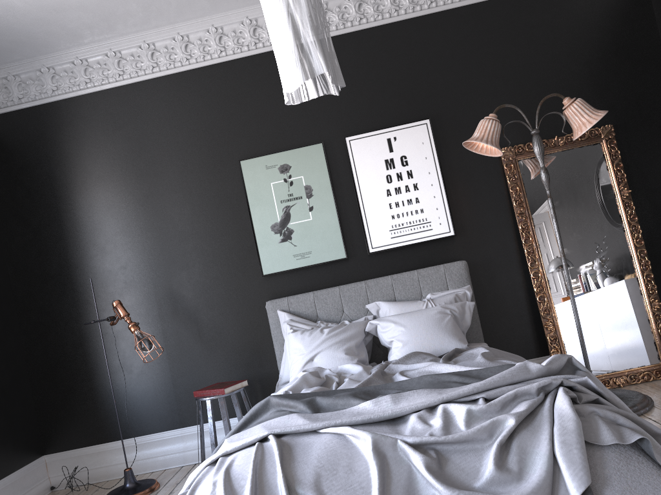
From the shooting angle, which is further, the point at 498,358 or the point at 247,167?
the point at 247,167

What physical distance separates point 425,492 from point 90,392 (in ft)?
12.8

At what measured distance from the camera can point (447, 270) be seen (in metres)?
4.92

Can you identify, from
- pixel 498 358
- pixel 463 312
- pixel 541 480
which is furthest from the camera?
pixel 463 312

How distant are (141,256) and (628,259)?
428 centimetres

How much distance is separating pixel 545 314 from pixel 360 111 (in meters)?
2.39

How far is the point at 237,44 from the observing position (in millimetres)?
5189

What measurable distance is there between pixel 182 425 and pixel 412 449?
11.0 feet

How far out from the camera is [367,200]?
5.08 metres

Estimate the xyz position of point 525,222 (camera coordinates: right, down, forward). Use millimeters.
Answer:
(1685, -313, 4938)

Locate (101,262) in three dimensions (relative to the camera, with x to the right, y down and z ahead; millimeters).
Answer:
(-2111, 34, 5264)

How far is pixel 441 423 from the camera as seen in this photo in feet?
8.25

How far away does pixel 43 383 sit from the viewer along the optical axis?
5.27 metres

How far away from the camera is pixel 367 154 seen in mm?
5089

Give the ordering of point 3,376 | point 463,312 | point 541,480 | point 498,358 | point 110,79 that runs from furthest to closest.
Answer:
point 110,79, point 3,376, point 463,312, point 498,358, point 541,480

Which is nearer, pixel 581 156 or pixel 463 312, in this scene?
pixel 463 312

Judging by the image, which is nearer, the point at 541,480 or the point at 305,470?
the point at 541,480

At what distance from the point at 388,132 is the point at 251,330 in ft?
7.07

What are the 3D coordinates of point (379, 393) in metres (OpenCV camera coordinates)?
(0.26, 0.71, 3.01)

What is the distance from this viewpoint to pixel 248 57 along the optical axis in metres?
5.23

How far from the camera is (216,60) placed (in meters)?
5.21

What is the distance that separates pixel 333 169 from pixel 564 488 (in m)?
3.51

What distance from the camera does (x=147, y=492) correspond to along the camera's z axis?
451cm
